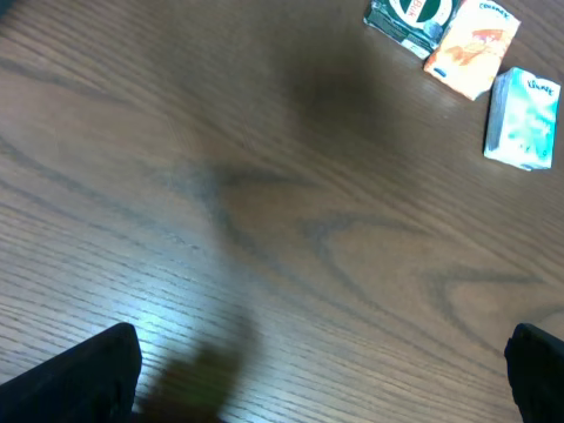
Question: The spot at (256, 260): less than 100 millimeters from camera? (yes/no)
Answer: No.

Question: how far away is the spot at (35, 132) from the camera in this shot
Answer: 261 millimeters.

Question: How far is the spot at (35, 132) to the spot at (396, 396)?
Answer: 316 millimeters.

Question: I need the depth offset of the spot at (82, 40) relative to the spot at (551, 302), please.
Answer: -45 millimeters.

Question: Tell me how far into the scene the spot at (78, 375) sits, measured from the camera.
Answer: 80 millimeters.

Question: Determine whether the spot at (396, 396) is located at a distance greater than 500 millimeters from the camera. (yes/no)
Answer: No.

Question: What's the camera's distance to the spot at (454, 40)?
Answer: 283 millimeters.

